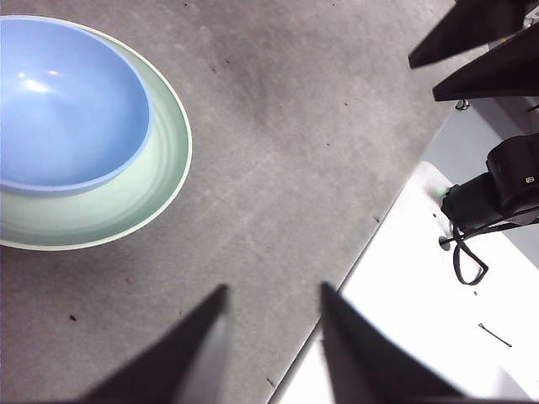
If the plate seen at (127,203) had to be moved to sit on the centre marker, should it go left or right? right
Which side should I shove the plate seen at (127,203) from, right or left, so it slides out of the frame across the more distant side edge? left
